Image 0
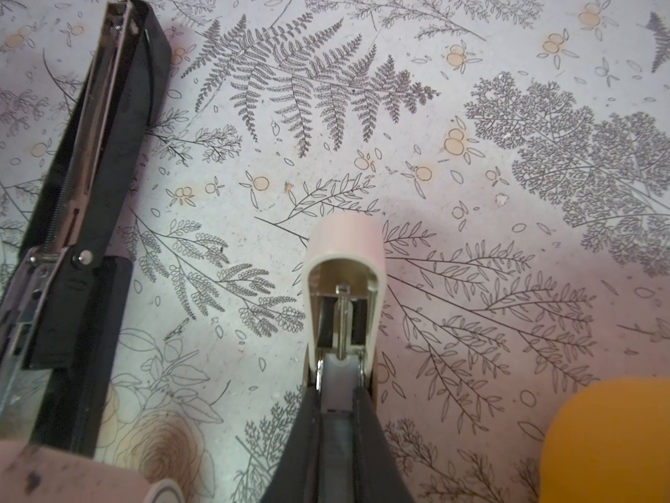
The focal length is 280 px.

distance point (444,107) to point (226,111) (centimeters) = 13.0
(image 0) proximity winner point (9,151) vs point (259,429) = point (259,429)
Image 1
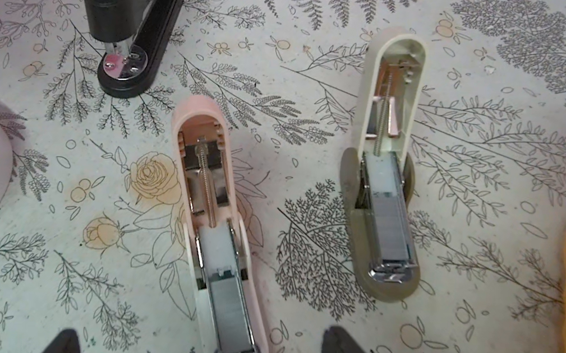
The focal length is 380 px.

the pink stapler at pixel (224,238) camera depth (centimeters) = 17.1
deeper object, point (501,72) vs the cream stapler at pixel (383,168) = point (501,72)
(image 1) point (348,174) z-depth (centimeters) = 20.1
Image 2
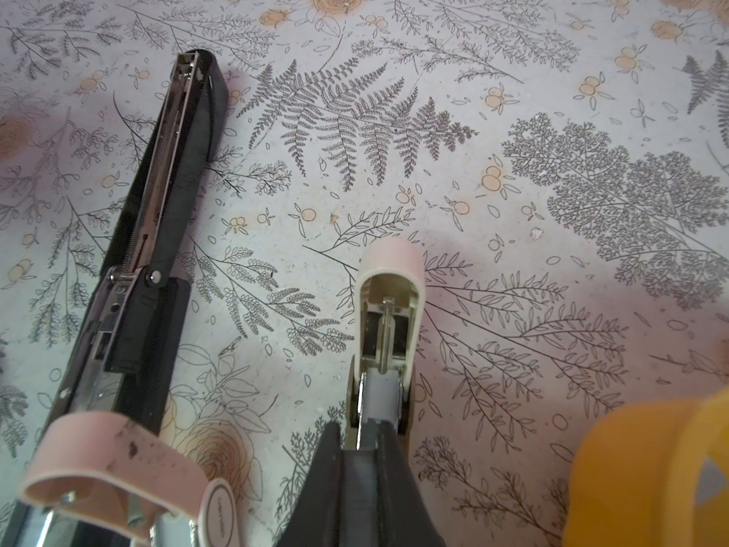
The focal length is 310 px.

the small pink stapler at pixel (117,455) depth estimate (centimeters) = 8.6
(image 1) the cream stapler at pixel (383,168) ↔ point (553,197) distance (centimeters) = 9.4
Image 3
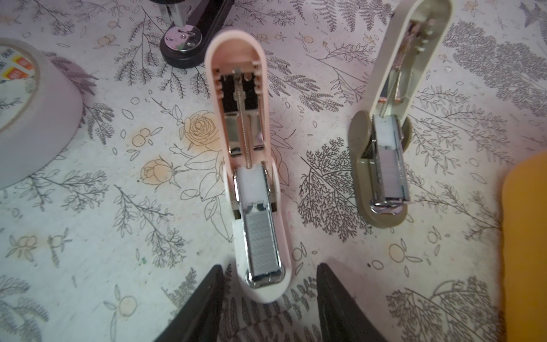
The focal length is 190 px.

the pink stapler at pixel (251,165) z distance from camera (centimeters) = 10.0
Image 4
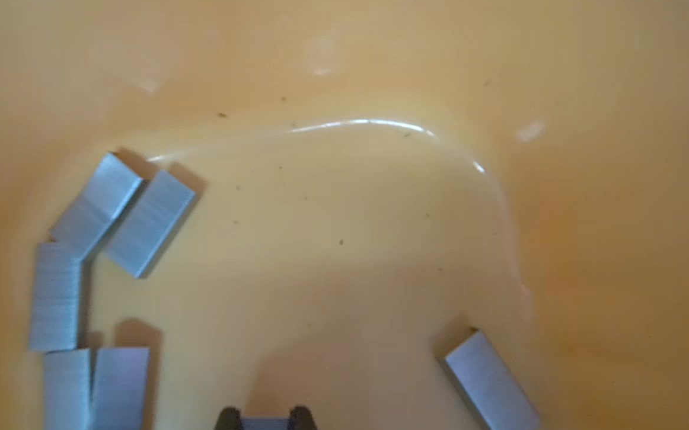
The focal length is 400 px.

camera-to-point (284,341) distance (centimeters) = 10.8
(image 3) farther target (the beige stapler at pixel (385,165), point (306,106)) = point (306,106)
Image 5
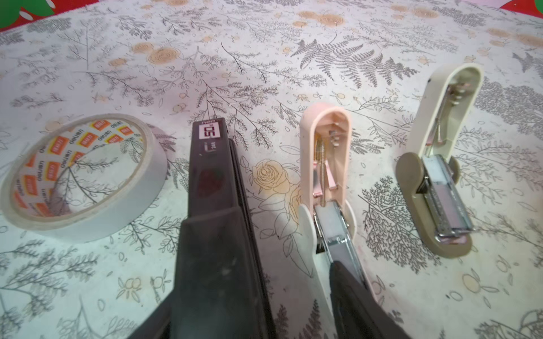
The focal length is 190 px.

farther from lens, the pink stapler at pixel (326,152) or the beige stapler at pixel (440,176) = beige stapler
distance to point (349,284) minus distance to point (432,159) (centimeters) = -5.7
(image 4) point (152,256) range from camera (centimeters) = 10.0
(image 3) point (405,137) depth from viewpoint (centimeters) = 11.4
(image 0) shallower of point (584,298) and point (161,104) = point (584,298)
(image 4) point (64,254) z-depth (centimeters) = 9.6
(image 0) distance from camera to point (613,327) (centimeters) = 12.7
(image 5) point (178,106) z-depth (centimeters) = 19.7
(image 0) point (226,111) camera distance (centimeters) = 16.8
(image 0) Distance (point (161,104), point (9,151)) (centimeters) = 9.1
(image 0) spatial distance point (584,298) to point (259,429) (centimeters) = 15.6
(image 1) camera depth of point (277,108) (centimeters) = 23.2
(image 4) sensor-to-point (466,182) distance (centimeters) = 12.1
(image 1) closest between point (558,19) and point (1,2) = point (1,2)
